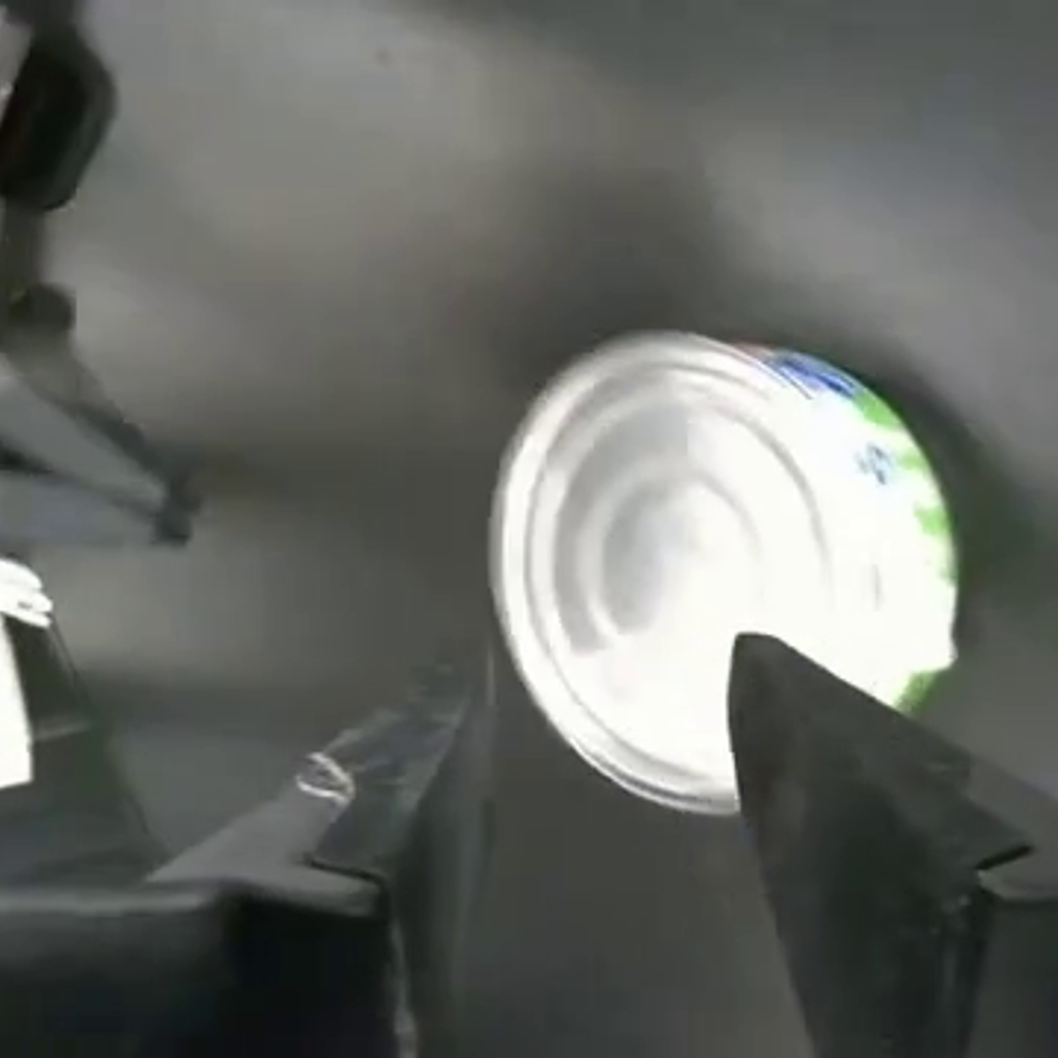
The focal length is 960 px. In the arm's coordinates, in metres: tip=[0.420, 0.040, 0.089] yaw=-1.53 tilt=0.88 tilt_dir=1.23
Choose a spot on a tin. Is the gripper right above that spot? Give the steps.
Tin: pixel (724, 574)
Where the gripper would land: (953, 614)
Error right in the image ≈ -0.031 m
Error up in the image ≈ 0.006 m
Image right, in the arm's axes = (cos(yaw), sin(yaw)) = (cos(-1.53), sin(-1.53)) = (0.041, -0.999)
Image up, in the arm's axes = (-sin(yaw), cos(yaw)) = (0.999, 0.041)
Move = error right × image right + error up × image up = -0.031 × (0.041, -0.999) + 0.006 × (0.999, 0.041) = (0.005, 0.031) m
New position = tip + move = (0.420, 0.040) + (0.005, 0.031) = (0.425, 0.071) m
Distance to move = √(0.005² + 0.031²) = 0.031 m
Lined up (within 0.02 m)? 0.031 ≥ 0.02, so no
